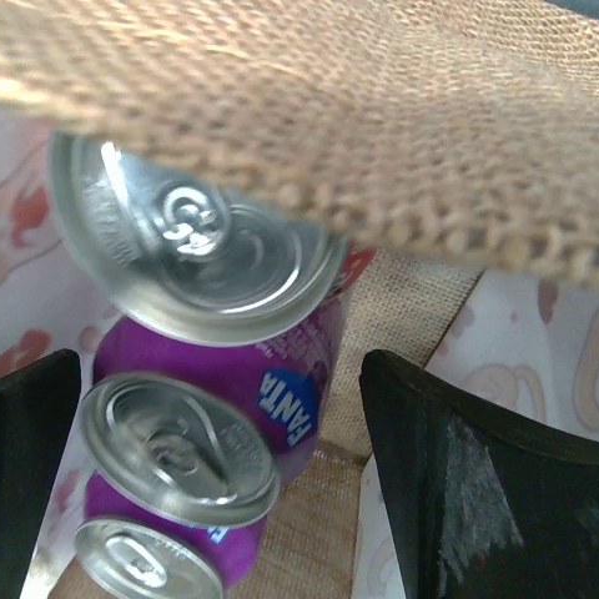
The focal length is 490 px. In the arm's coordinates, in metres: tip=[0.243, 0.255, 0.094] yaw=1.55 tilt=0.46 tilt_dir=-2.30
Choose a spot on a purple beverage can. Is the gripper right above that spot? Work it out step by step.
Purple beverage can: at (228, 549)
Where the gripper would land: (221, 359)
Offset right in the image ≈ 0.013 m
Offset up in the image ≈ -0.052 m
Image right, in the arm's axes = (cos(yaw), sin(yaw)) = (cos(1.55), sin(1.55)) = (0.021, 1.000)
Image up, in the arm's axes = (-sin(yaw), cos(yaw)) = (-1.000, 0.021)
Move = offset right × image right + offset up × image up = 0.013 × (0.021, 1.000) + (-0.052) × (-1.000, 0.021) = (0.052, 0.012) m
New position = tip + move = (0.243, 0.255) + (0.052, 0.012) = (0.295, 0.267) m
Length of the move = √(0.052² + 0.012²) = 0.053 m
Lined up (within 0.02 m)? 0.053 ≥ 0.02, so no
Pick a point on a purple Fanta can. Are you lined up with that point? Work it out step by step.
Purple Fanta can: at (276, 379)
Where the gripper would land: (221, 359)
Offset right in the image ≈ 0.024 m
Offset up in the image ≈ 0.019 m (measured in the arm's xy plane; from this camera angle, the point appears below the landing spot)
Image right, in the arm's axes = (cos(yaw), sin(yaw)) = (cos(1.55), sin(1.55)) = (0.021, 1.000)
Image up, in the arm's axes = (-sin(yaw), cos(yaw)) = (-1.000, 0.021)
Move = offset right × image right + offset up × image up = 0.024 × (0.021, 1.000) + 0.019 × (-1.000, 0.021) = (-0.018, 0.024) m
New position = tip + move = (0.243, 0.255) + (-0.018, 0.024) = (0.225, 0.279) m
Length of the move = √((-0.018)² + 0.024²) = 0.030 m
Lined up (within 0.02 m)? 0.030 ≥ 0.02, so no
